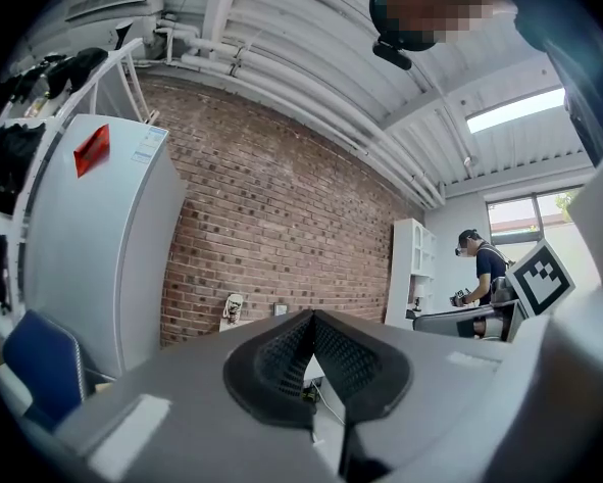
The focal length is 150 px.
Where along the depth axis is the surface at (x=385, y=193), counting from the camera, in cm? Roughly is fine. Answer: Roughly 176 centimeters
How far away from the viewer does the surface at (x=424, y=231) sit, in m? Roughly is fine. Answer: Roughly 1.68 meters
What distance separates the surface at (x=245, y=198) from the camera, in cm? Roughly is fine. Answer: Roughly 100 centimeters
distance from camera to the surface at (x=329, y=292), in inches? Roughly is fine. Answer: Roughly 50 inches
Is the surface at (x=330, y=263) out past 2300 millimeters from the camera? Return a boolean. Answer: False
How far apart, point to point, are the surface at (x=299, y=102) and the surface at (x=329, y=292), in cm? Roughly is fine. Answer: Roughly 160 centimeters
